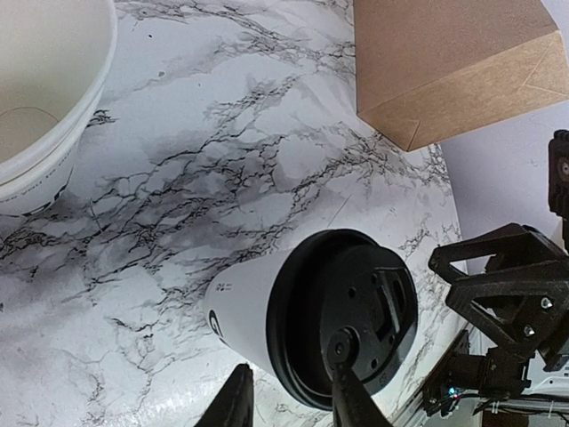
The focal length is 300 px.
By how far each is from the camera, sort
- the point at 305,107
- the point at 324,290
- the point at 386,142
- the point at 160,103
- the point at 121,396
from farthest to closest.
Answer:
the point at 386,142, the point at 305,107, the point at 160,103, the point at 121,396, the point at 324,290

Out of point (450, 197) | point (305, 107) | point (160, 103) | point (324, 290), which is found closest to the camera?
point (324, 290)

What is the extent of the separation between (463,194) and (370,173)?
334 mm

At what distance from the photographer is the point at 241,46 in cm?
25.7

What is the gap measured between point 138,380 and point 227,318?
8.3 centimetres

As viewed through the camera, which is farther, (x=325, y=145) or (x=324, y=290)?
(x=325, y=145)

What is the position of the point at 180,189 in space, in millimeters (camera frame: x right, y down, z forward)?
(-78, -22, 204)

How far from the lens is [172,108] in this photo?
207 mm

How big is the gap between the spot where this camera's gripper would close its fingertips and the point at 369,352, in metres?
0.048

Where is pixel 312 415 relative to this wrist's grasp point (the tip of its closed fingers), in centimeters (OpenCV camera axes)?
(2.1, 13.3, 15.0)

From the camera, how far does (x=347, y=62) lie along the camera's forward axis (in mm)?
368

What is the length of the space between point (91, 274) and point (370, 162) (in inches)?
12.47

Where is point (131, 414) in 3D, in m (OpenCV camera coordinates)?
(-0.106, 0.129, 0.152)

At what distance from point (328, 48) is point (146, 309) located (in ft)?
1.181

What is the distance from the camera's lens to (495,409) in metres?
0.509

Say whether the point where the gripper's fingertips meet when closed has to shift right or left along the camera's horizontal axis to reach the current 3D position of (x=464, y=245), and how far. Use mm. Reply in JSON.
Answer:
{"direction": "right", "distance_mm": 112}

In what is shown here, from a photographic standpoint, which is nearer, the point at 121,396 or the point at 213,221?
the point at 121,396

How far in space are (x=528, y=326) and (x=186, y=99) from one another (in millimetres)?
289

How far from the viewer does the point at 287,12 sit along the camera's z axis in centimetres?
31.0

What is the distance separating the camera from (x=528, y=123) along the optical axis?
0.436 metres

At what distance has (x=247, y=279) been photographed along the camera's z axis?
151 mm

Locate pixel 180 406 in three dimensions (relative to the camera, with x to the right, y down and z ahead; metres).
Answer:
(-0.077, 0.132, 0.174)

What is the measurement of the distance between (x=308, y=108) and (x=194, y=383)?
10.81 inches

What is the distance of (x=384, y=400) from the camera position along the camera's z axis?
0.313 meters

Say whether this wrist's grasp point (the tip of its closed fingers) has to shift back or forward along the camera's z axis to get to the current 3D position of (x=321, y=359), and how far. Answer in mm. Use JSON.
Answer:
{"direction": "forward", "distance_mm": 18}

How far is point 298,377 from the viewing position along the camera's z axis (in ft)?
0.372

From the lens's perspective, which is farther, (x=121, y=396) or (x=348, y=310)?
(x=121, y=396)
